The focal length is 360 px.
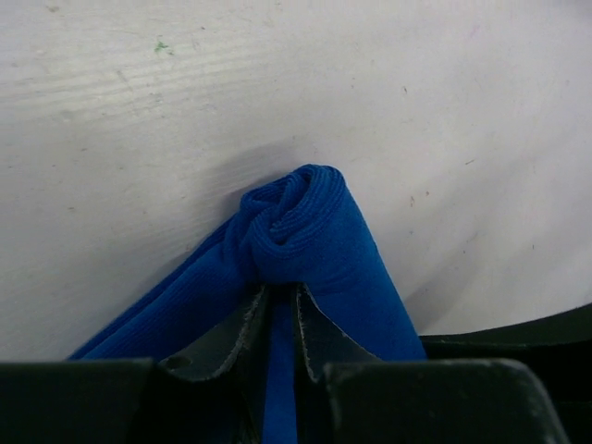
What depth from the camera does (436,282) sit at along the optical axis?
254mm

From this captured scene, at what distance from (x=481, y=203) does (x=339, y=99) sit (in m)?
0.154

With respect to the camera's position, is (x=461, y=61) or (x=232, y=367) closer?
(x=232, y=367)

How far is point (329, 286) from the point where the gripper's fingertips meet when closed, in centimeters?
2.1

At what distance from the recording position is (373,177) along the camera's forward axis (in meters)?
0.201

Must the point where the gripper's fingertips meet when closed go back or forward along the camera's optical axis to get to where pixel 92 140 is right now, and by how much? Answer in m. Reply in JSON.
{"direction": "back", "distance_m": 0.025}

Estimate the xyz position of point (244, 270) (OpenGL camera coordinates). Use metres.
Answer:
(-0.023, -0.018, -0.145)

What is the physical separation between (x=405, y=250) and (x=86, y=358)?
178 mm

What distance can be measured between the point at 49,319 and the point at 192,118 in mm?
90

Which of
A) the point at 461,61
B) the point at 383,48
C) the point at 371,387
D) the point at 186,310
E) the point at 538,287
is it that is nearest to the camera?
the point at 371,387

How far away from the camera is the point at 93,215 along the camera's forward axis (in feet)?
0.421

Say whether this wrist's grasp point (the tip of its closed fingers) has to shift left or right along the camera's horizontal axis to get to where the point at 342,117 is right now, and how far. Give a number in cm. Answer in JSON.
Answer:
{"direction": "right", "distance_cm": 2.9}

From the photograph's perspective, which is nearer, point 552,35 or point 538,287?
point 552,35

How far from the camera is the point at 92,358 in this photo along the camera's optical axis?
0.130 metres

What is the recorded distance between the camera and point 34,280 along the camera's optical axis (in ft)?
0.400

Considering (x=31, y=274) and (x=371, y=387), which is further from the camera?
(x=31, y=274)

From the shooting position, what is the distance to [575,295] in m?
0.422

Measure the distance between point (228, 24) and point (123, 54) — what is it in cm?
4.2

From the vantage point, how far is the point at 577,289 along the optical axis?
42.1 cm

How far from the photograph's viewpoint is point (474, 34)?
0.226 meters

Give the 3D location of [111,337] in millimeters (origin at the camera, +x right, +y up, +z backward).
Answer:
(-71, -42, -133)

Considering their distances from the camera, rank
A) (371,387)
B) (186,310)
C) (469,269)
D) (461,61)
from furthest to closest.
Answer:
(469,269), (461,61), (186,310), (371,387)

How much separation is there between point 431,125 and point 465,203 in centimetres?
6.9

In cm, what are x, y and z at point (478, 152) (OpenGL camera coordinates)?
(12.5, 5.1, -25.3)

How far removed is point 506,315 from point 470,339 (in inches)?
7.12

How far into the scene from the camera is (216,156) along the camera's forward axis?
0.490 ft

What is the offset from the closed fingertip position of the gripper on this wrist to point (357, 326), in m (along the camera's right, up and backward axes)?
(0.034, -0.022, -0.017)
